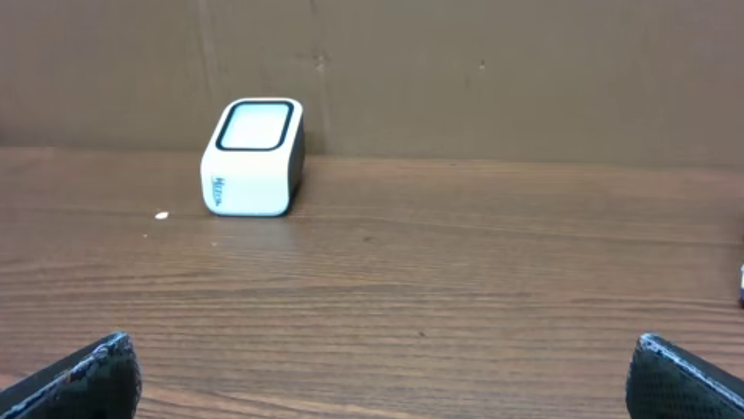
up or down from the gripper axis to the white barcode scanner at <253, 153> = down
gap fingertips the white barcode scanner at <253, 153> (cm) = 43.8
